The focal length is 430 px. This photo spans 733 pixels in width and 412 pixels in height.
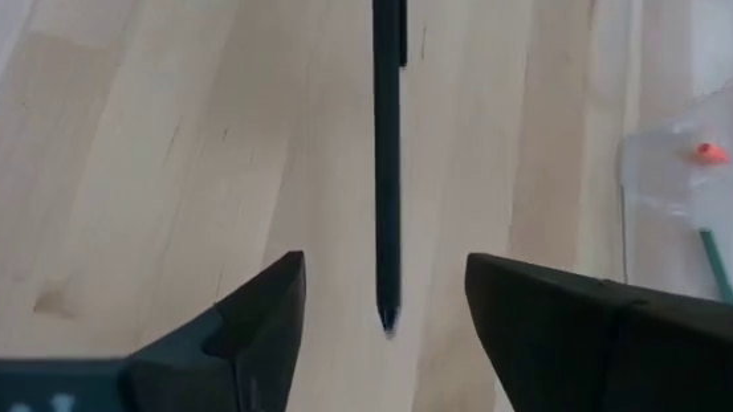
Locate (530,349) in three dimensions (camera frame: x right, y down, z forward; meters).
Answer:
(0.030, 0.026, 0.080)

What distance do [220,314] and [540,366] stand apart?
2.21 inches

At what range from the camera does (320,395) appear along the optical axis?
21.6cm

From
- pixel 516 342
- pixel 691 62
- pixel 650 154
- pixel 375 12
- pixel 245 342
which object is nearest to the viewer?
pixel 245 342

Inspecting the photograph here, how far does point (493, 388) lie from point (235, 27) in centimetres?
24.7

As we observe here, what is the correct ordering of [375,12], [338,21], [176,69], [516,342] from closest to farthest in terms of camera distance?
[516,342] < [375,12] < [176,69] < [338,21]

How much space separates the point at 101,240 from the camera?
0.198 m

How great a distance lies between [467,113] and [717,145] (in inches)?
8.36

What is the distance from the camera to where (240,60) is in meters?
0.235

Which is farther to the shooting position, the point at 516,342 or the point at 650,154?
the point at 650,154

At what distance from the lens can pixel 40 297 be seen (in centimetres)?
18.6

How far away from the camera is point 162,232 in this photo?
20.7cm

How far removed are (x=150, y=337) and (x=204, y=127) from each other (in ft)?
0.348

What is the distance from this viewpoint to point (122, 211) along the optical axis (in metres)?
0.203

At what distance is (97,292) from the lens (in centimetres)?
19.3

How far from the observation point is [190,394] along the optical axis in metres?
0.047

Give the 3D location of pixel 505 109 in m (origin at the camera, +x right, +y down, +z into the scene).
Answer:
(0.089, -0.062, 0.285)

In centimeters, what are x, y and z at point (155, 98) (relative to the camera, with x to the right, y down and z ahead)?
(-10.8, -5.5, 21.7)

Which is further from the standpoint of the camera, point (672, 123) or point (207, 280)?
point (672, 123)

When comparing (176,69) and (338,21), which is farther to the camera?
(338,21)

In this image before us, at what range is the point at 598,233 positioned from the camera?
0.950ft

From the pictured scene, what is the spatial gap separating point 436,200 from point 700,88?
25.0 centimetres

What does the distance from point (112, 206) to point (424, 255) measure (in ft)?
0.537
